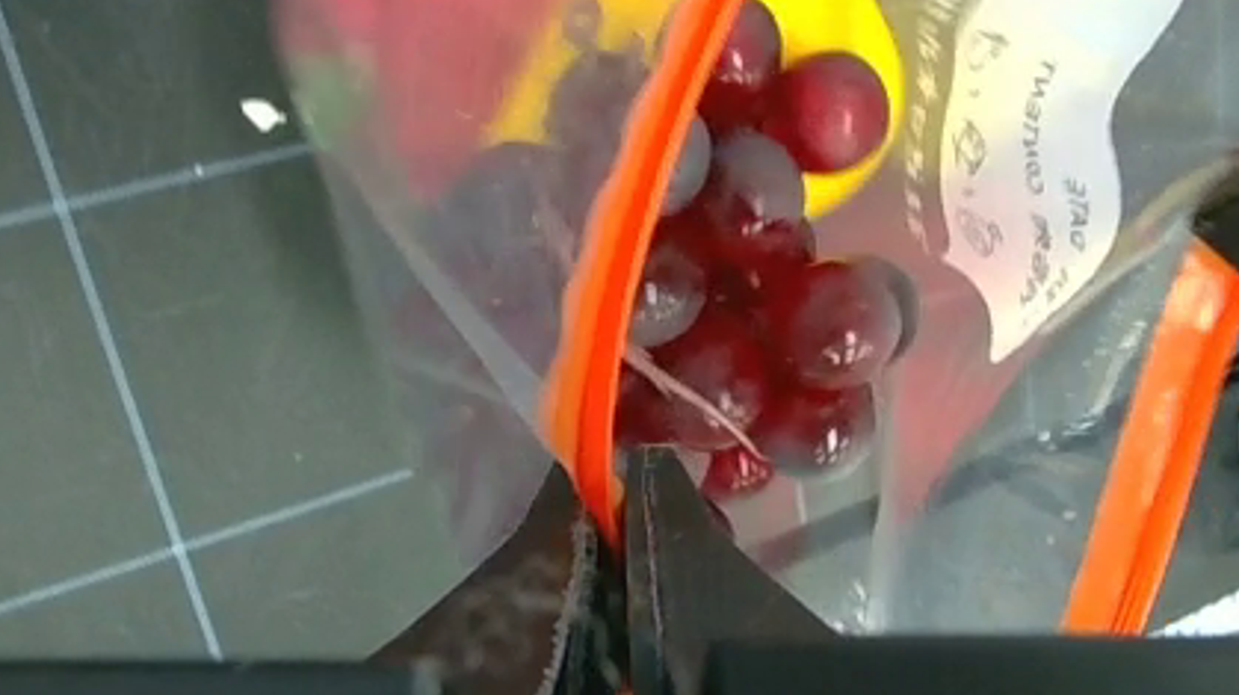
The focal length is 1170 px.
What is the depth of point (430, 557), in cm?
38.6
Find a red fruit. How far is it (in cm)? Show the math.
Location: (826, 116)
Edge pixels: (788, 68), (872, 152)
Size in the image = sqrt((872 - 788)**2 + (152 - 68)**2) = 119 px
Actual size ~ 1.9 cm
Depth = focal length * actual size / size in the image = 1170 * 1.9 / 119 = 18.7 cm
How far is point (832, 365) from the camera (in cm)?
17.6
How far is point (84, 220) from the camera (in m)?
0.32
